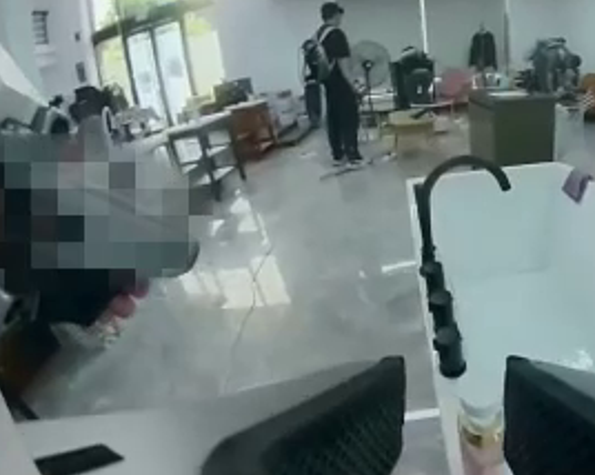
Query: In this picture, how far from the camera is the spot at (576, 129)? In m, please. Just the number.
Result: 3.29
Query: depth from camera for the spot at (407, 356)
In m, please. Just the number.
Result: 1.33
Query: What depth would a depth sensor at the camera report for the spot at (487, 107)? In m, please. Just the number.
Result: 2.03
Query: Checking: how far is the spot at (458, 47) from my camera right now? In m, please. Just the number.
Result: 4.77
